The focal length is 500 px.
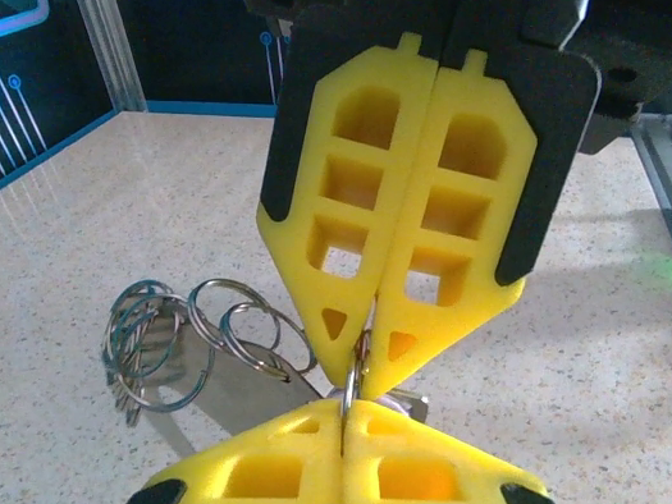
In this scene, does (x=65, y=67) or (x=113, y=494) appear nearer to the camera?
(x=113, y=494)

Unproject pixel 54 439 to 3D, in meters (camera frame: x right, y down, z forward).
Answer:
(-0.174, 0.116, 0.307)

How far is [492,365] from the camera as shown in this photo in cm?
32.9

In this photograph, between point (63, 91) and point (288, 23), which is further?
point (63, 91)

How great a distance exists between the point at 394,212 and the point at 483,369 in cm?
26.8

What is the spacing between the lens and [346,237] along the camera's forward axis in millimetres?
95

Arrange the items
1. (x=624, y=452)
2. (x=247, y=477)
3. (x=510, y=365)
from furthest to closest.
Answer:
(x=510, y=365)
(x=624, y=452)
(x=247, y=477)

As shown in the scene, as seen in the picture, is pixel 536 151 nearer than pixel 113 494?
Yes

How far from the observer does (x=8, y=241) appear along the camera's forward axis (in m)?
0.490

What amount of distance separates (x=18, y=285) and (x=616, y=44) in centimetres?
47.6

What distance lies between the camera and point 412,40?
0.272ft

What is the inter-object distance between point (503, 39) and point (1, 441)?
0.361 meters

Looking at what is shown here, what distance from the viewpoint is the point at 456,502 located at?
6.0 cm

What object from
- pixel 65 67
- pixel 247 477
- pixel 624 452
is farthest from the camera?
pixel 65 67

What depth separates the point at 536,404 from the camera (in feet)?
0.992

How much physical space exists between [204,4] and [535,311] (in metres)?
0.608

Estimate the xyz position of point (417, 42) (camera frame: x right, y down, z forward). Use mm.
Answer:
(14, -35, 83)

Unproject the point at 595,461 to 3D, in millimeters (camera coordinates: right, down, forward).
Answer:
(142, 115, 272)

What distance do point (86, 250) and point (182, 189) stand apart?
0.123 meters

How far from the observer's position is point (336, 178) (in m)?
0.094

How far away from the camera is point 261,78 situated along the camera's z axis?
2.410 feet

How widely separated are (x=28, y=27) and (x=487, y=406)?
2.331 ft

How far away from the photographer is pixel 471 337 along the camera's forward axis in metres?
0.349
